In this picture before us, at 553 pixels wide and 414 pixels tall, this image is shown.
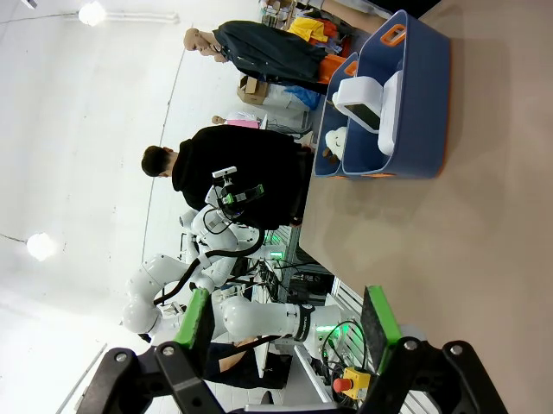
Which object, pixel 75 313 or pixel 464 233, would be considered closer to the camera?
pixel 464 233

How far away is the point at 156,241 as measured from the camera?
15.904 ft

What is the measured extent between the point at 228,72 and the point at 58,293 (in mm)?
4796

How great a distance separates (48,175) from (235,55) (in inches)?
159.24

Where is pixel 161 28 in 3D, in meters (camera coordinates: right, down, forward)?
(-2.068, -3.282, 4.583)

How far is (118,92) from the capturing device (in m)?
4.426

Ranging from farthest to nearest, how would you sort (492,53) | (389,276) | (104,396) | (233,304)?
(233,304) → (389,276) → (492,53) → (104,396)

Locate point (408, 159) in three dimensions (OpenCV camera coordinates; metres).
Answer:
(0.183, -0.075, 0.406)

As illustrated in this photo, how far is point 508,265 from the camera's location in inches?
10.74

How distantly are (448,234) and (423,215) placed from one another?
73mm

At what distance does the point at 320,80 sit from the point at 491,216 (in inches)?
80.24

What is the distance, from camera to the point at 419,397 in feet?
1.726

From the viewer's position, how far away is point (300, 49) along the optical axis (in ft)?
6.291

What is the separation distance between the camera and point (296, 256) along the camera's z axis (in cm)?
208.8

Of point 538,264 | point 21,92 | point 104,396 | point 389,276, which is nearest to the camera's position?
point 104,396

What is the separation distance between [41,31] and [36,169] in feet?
8.477

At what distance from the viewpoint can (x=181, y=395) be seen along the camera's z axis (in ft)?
0.257

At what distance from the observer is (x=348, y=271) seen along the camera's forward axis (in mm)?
698

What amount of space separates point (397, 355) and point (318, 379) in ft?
3.464

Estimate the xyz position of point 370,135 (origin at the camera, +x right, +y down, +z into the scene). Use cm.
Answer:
(18.4, -15.4, 58.8)

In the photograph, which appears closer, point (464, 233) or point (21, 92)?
point (464, 233)

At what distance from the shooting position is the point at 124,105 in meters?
4.487

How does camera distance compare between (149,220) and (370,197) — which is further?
(149,220)
